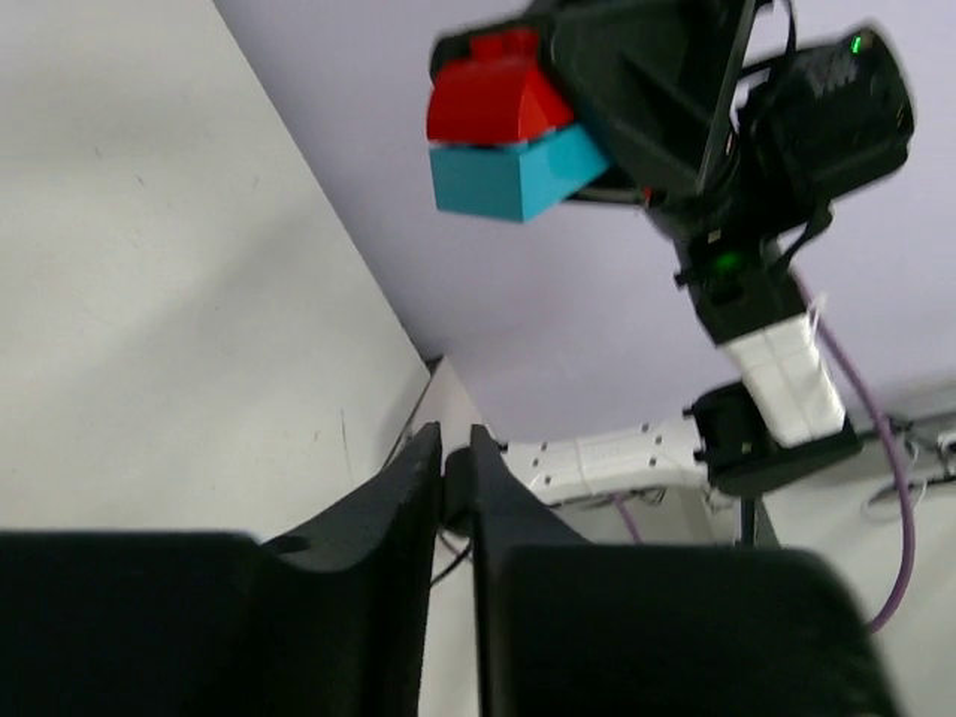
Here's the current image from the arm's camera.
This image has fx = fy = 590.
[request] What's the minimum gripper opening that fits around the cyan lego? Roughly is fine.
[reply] 2 cm.
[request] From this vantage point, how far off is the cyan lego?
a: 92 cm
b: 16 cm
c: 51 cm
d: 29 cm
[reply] b
